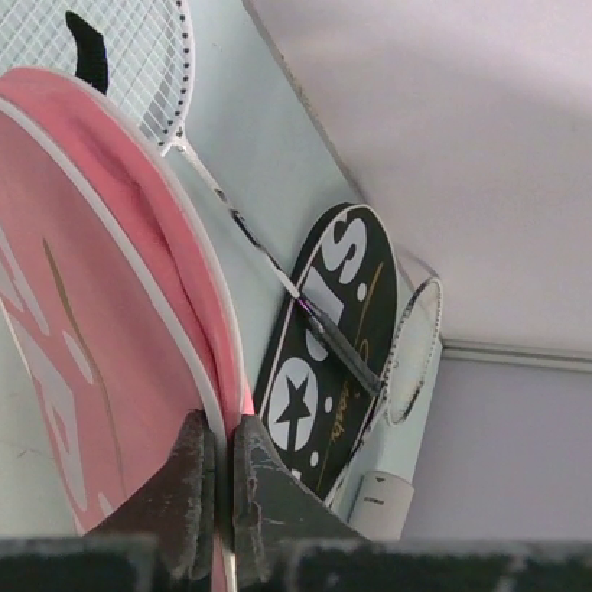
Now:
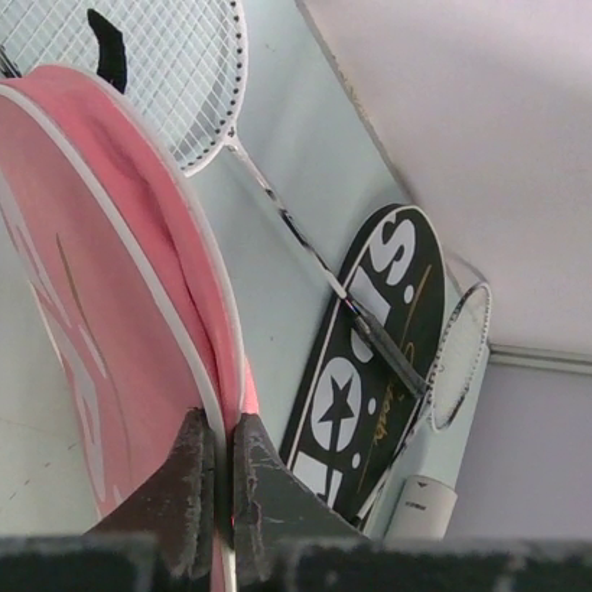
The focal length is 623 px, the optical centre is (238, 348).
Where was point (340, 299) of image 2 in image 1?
[293, 299]
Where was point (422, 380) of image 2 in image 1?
[376, 377]
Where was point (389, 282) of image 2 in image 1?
[341, 281]
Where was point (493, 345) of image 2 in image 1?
[445, 340]
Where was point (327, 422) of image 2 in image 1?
[284, 422]
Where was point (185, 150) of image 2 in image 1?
hidden
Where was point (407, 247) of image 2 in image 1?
[359, 246]
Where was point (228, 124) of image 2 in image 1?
[177, 125]
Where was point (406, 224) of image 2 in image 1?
[357, 223]
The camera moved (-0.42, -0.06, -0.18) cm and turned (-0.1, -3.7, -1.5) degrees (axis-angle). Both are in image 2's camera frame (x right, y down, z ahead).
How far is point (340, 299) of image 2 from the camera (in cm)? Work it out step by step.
Same point in image 1: (293, 299)
Lens distortion: small
Without the rotation = (293, 299) rotated by (0.1, 3.7, 1.5) degrees = (335, 300)
Disparity in x = 335 - 340 = -5 px, too small to triangulate
Depth ~ 60.2 cm
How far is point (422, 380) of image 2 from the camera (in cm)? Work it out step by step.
Same point in image 1: (376, 377)
Lens distortion: small
Without the rotation = (376, 377) rotated by (0.1, 3.7, 1.5) degrees = (418, 381)
Disparity in x = 418 - 422 = -4 px, too small to triangulate
Depth ~ 74.3 cm
